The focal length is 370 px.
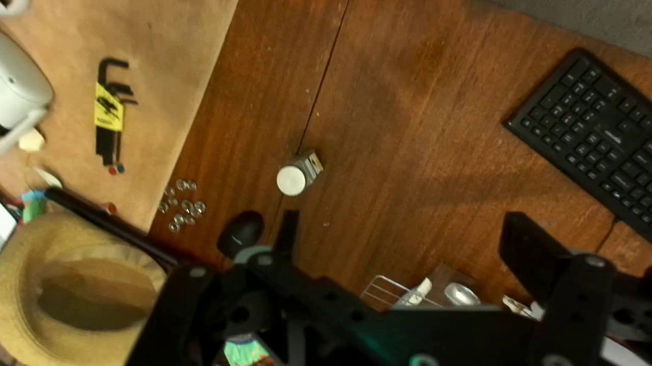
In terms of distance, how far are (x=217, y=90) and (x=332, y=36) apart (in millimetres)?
207

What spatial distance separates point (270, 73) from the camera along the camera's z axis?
23.08 inches

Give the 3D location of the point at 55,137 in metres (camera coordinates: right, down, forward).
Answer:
(-0.511, -0.088, 0.699)

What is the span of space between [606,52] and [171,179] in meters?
0.70

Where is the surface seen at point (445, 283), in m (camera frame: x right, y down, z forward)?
(0.198, 0.168, 0.630)

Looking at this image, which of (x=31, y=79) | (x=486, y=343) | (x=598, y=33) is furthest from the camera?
(x=31, y=79)

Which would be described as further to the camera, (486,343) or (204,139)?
(204,139)

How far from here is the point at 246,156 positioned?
64.2 centimetres

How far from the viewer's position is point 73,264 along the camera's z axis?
64.5 cm

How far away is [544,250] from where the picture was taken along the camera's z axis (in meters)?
0.13

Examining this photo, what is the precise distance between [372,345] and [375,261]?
60.8 centimetres

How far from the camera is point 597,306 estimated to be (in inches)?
3.46

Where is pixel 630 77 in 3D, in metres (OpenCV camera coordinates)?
(0.400, -0.143, 0.496)

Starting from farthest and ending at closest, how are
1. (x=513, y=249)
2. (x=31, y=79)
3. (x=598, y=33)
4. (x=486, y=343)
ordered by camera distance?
(x=31, y=79), (x=598, y=33), (x=513, y=249), (x=486, y=343)

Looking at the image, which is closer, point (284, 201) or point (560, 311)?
point (560, 311)

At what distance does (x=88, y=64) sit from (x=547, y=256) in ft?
2.42

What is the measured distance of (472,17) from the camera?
0.51 m

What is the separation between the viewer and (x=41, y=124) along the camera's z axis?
694 millimetres

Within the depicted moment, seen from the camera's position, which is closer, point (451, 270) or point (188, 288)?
point (188, 288)

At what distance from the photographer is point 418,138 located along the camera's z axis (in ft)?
1.89

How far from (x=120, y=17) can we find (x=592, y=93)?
0.71 meters

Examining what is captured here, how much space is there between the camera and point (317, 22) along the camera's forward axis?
1.796ft

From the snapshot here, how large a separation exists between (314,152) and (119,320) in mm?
458
